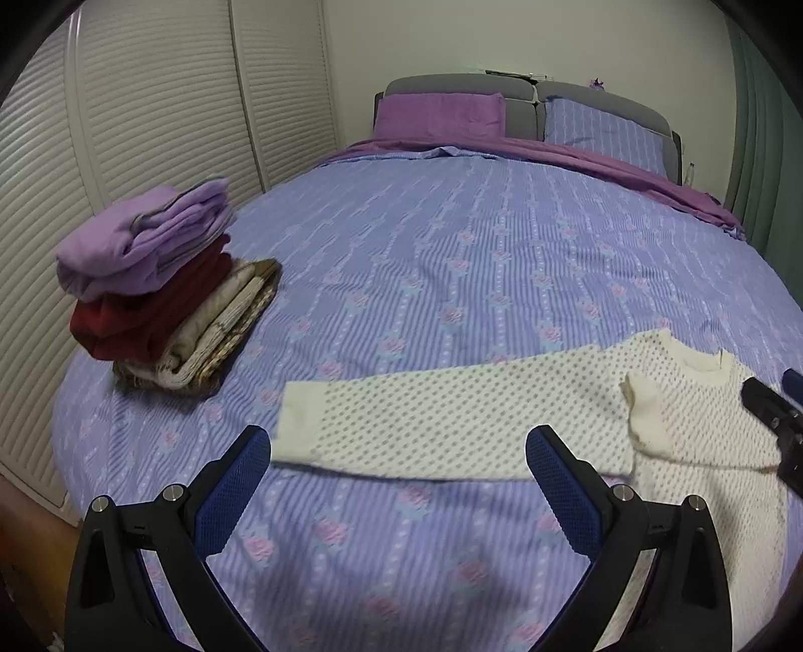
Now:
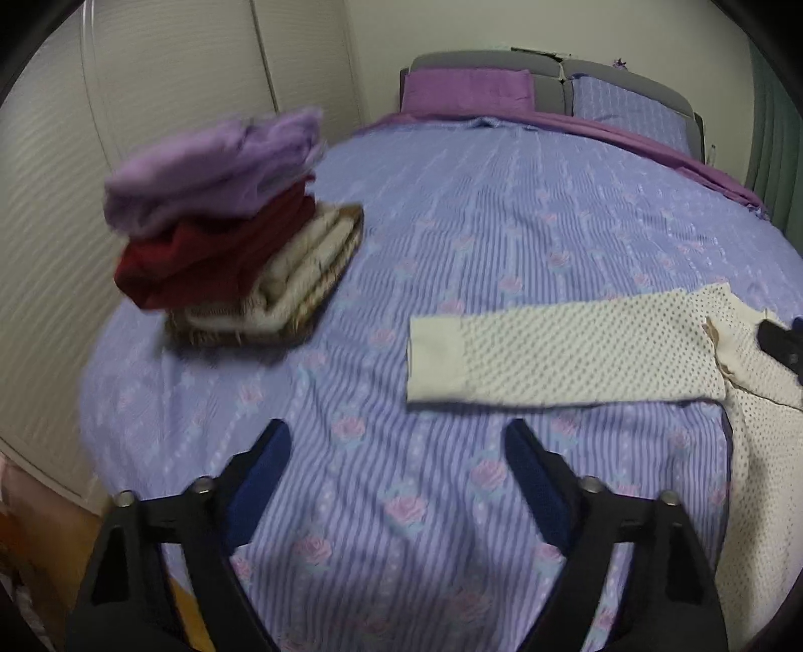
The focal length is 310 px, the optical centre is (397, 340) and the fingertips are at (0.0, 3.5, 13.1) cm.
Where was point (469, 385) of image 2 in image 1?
[316, 451]
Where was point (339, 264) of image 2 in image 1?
[244, 323]
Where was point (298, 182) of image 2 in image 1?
[206, 248]
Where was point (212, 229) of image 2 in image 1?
[127, 305]
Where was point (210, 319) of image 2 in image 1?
[140, 371]
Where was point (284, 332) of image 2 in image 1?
[191, 388]
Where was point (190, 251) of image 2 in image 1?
[112, 324]
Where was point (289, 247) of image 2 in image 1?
[199, 310]
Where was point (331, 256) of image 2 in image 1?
[235, 317]
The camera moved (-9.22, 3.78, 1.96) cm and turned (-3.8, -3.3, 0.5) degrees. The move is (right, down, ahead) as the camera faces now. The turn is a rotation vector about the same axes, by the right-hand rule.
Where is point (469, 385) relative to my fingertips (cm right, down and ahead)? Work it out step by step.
Match in image 1: (316, 451)
Lens distortion: small
With the camera's turn undone = (316, 451) rotated by (3.8, 3.3, -0.5) degrees = (337, 428)
Disparity in x = 337 - 469 = -132 px
Pixels from centre = 337 - 397 = -60 px
Depth = (focal length * move right - pixels from centre * move ahead) / disparity = (310 * (-9.22) - (-60) * 1.96) / (-132) = (-2858.2 - (-117.6)) / (-132) = -2740.6 / (-132) = 20.8 cm
Right of the camera = (x - centre x) * depth / focal length = (469 - 397) * 20.8 / 310 = 4.8 cm
Down from the camera = (y - centre y) * depth / focal length = (385 - 340) * 20.8 / 310 = 3.0 cm
Offset = (right, down, depth) - fingertips = (4.8, 3.0, 20.8) - (0.0, 3.5, 13.1) = (4.8, -0.5, 7.7) cm
Between the fingers? no
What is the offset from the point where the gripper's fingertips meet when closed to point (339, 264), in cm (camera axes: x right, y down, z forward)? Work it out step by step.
Match in image 1: (244, 323)
Lens distortion: too large to triangulate
Depth ≈ 29.7 cm
Right of the camera ≈ -5.8 cm
Down from the camera ≈ -7.5 cm
Offset = (right, down, depth) - fingertips = (-5.8, -7.5, 29.7) - (0.0, 3.5, 13.1) = (-5.8, -11.0, 16.6) cm
Between the fingers? no
